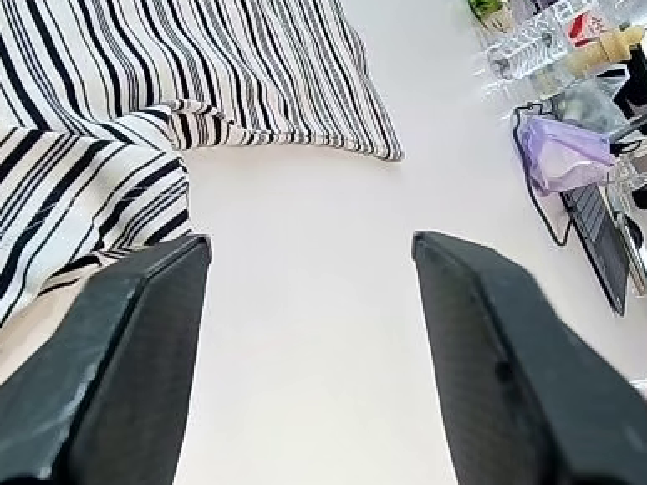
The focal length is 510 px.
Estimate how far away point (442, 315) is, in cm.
8.6
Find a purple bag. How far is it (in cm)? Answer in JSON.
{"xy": [564, 156], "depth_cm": 67.1}
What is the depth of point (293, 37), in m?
0.329
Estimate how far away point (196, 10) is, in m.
0.263
